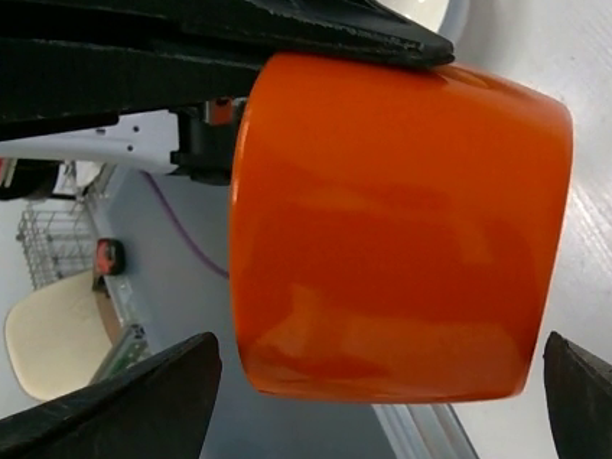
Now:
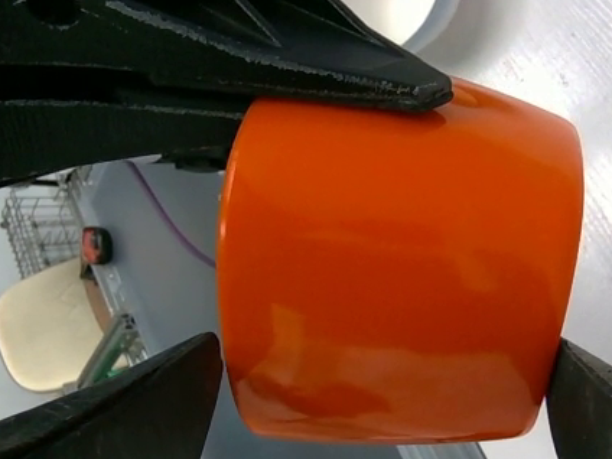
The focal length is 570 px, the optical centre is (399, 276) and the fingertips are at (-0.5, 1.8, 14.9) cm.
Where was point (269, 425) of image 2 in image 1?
[276, 384]
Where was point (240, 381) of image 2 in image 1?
[249, 346]
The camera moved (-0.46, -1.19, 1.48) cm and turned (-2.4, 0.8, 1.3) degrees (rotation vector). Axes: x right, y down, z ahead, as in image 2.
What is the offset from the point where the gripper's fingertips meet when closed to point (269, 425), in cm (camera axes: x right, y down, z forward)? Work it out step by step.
In image 1: (276, 384)
Lens distortion: small
With the camera's turn undone = (276, 384) rotated by (2.4, -0.8, -1.3) degrees = (271, 363)
Parallax in y = 363 - 425 = -62 px
Pixels from centre = 363 - 276 = 87 px
Depth = (focal length · move down - pixels from centre · move ahead) / parallax = (570 · (-1.19) - 87 · 1.48) / (-62) = (-678.3 - 128.76) / (-62) = -807.06 / (-62) = 13.0 cm
Right of the camera = (x - centre x) · depth / focal length = (269 - 399) · 13.0 / 570 = -3.0 cm
Down from the camera = (y - centre y) · depth / focal length = (425 - 276) · 13.0 / 570 = 3.4 cm
From the fingertips = (right, down, depth) - fingertips = (-3.0, 3.4, 13.0) - (-0.5, 1.8, 14.9) = (-2.5, 1.6, -1.9) cm
If I closed now, would that point be between the fingertips? maybe
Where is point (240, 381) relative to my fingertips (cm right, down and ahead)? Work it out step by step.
In image 1: (249, 346)
Lens distortion: small
With the camera's turn undone = (249, 346) rotated by (2.4, -0.8, -1.3) degrees = (242, 326)
Parallax in y = 326 - 381 = -55 px
Pixels from centre = 326 - 276 = 50 px
Depth = (focal length · move down - pixels from centre · move ahead) / parallax = (570 · (-1.19) - 50 · 1.48) / (-55) = (-678.3 - 74) / (-55) = -752.3 / (-55) = 13.7 cm
Right of the camera = (x - centre x) · depth / focal length = (240 - 399) · 13.7 / 570 = -3.8 cm
Down from the camera = (y - centre y) · depth / focal length = (381 - 276) · 13.7 / 570 = 2.5 cm
From the fingertips = (right, down, depth) - fingertips = (-3.8, 2.5, 13.7) - (-0.5, 1.8, 14.9) = (-3.3, 0.7, -1.2) cm
If I closed now, would that point be between the fingertips? maybe
